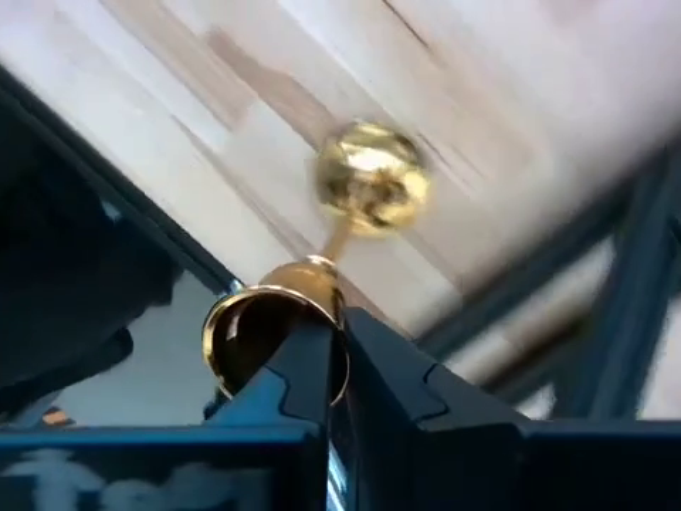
Give me the range from the camera to point (528, 199). -> 27.9cm
Give me the range from the camera to point (612, 409). -> 17.9cm
Give me the range from the camera to point (80, 39). -> 25.8cm
Give me the range from the camera to point (639, 400). -> 18.7cm
Give me the range from the camera to point (182, 149). -> 27.9cm
Give me the range from the camera to point (132, 318). -> 65.5cm
From the camera, how far is point (599, 247)? -> 27.2cm
